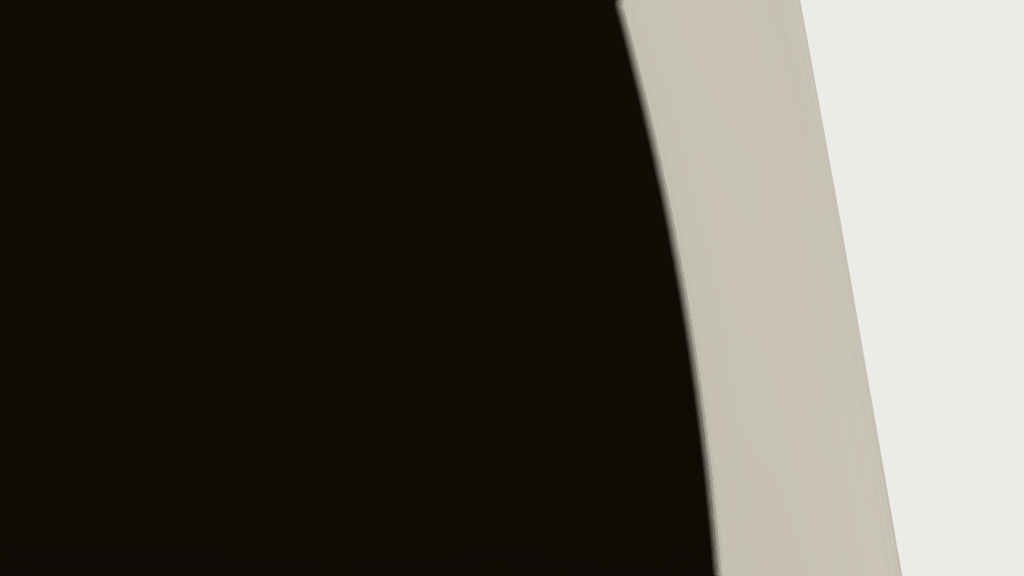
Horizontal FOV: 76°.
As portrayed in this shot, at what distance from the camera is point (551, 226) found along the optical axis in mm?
322

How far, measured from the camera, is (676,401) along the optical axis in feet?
1.553

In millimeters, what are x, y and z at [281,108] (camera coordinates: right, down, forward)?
(-61, -47, 173)

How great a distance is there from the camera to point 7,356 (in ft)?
0.357

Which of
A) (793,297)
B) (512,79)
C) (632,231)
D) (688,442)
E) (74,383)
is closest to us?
(793,297)

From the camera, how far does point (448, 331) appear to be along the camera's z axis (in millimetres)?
227

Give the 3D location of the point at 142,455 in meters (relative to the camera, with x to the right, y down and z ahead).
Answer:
(-0.071, 0.032, 0.126)

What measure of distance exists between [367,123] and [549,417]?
0.484 feet

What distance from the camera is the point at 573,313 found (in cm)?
32.9

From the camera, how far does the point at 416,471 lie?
0.199m

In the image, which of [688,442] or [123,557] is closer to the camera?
[123,557]

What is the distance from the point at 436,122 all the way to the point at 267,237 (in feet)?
0.324

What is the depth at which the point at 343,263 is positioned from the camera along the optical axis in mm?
185

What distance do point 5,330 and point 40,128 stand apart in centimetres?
3.7

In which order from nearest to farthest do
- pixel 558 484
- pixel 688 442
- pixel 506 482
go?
pixel 506 482 → pixel 558 484 → pixel 688 442

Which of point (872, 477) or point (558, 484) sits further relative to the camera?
point (558, 484)

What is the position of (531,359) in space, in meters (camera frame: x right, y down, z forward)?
(0.008, 0.030, 0.279)

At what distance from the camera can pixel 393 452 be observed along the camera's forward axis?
0.626 feet

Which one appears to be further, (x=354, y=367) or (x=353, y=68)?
(x=353, y=68)

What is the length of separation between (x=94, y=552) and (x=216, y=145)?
0.289 feet

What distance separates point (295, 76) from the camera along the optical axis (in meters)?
0.180

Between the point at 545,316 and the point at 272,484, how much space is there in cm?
16.6

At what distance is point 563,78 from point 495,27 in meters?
0.079
